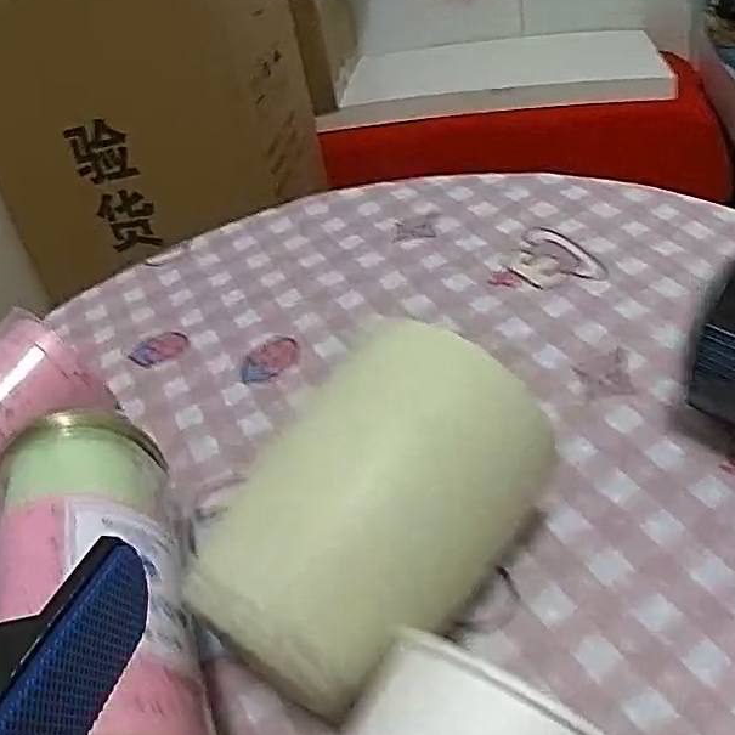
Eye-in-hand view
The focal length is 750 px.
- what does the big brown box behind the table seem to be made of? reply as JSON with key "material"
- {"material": "cardboard"}
- Verify: width of the object near [372, 505] > 5 centimetres?
- yes
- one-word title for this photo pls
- Tabletop
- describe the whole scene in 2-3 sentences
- A round table with a pink and white checked cover holds a blurry pale yellow-green rounded object, pink containers at the left, a white item at the bottom edge and a dark object at the right. A blue and black gripper finger pokes in at the lower left. Behind the table are a brown box with Chinese characters, something bright red and a white object on top of it.
